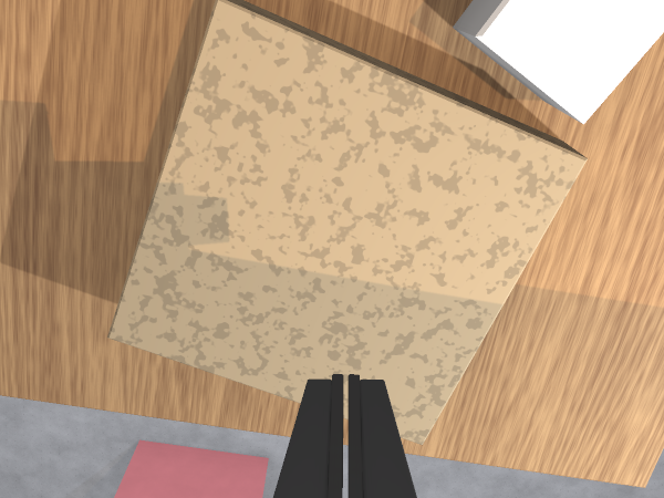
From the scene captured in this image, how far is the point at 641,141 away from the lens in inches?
8.27

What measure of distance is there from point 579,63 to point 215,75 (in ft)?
0.32

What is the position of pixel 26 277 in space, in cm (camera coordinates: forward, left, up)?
(23.3, 11.1, -1.0)

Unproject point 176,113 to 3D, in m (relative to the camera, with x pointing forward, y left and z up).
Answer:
(0.209, 0.051, 0.044)

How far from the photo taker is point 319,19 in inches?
7.76

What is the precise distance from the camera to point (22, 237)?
8.94 inches

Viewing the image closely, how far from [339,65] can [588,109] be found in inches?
2.71

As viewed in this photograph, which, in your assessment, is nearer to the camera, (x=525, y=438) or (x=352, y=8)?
(x=352, y=8)

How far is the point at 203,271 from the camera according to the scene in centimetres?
20.3

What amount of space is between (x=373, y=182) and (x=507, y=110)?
0.05 m

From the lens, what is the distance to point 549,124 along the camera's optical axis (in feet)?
0.68

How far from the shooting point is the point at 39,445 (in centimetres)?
144.4

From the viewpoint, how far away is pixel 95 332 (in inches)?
9.52

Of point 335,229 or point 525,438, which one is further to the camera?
point 525,438

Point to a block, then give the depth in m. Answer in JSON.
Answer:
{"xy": [570, 33], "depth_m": 0.161}

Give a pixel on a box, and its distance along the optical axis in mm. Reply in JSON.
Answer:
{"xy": [333, 219], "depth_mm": 196}

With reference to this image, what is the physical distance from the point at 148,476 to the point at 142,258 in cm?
126.9

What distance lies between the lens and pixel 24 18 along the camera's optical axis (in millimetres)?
199
